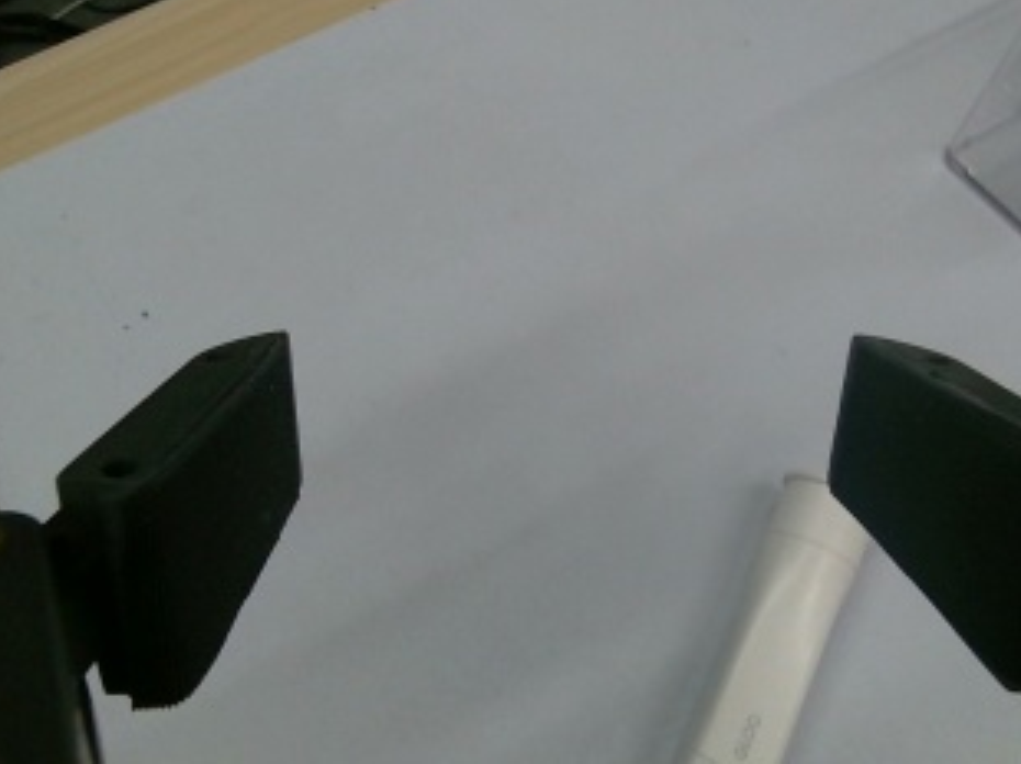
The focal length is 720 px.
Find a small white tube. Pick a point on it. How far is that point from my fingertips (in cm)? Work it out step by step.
Where the fingertips would meet: pixel (585, 410), depth: about 11.2 cm
Small white tube: pixel (815, 541), depth: about 19.0 cm
Forward = object depth - fingertip depth = 19.0 - 11.2 = 7.8 cm
Right of the fingertips: about 6.9 cm
Down from the fingertips: about 4.0 cm
Straight-line distance = sqrt(forward^2 + right^2 + down^2) = sqrt(7.8^2 + 6.9^2 + 4.0^2) = 11.2 cm
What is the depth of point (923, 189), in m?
0.251
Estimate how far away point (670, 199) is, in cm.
25.9
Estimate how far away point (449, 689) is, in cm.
19.7
